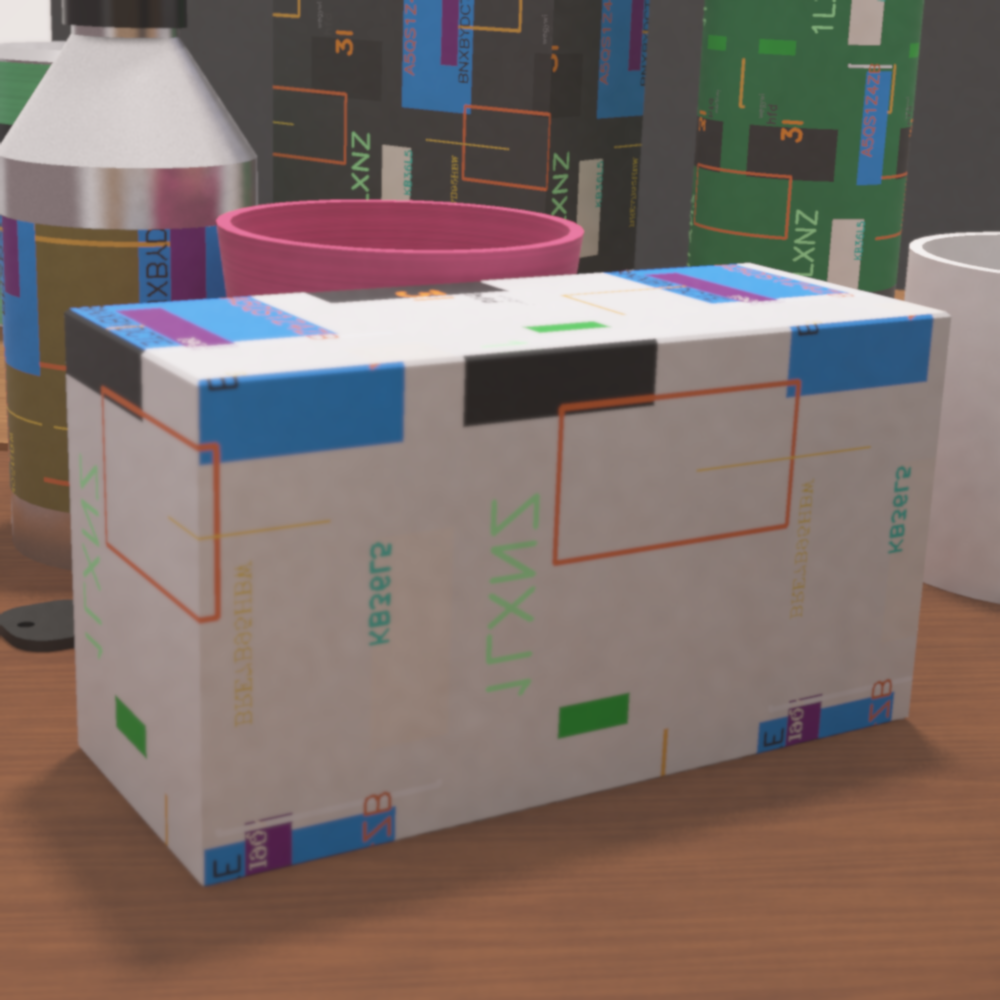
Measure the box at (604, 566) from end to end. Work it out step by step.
Physical size ≈ 16.9 cm
Opposite edges: (74, 601), (926, 545)
Apparent size = √((926 − 74)² + (601 − 545)²) = 854 px
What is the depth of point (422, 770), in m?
0.319
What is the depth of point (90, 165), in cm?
42.4
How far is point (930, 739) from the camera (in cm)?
37.3
